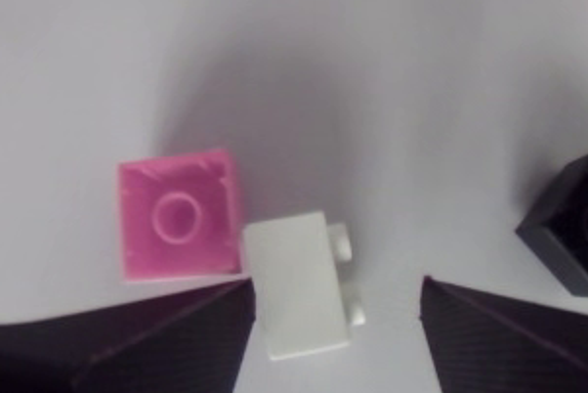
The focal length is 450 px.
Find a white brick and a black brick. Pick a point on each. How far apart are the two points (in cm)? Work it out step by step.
White brick: pixel (303, 286), depth ≈ 9.8 cm
Black brick: pixel (585, 225), depth ≈ 11.5 cm
Offset across the image ≈ 8.0 cm
Depth offset = 11.5 − 9.8 = 1.7 cm
Straight-line distance = √(offset across the image² + depth offset²) = √(8.0² + 1.7²) = 8.2 cm
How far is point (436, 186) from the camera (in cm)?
13.5
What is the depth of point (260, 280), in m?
0.098
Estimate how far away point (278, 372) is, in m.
0.121
